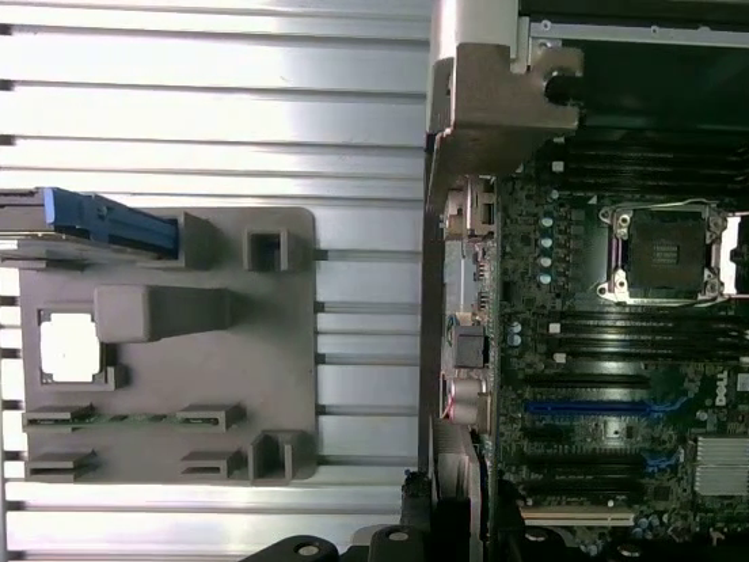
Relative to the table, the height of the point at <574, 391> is 2 centimetres.
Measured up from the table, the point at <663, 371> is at 2 centimetres.
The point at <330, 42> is 0 centimetres above the table.
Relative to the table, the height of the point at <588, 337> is 2 centimetres.
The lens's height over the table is 41 centimetres.
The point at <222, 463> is 3 centimetres above the table.
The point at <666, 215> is 2 centimetres above the table.
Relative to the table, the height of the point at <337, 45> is 0 centimetres.
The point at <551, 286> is 2 centimetres above the table.
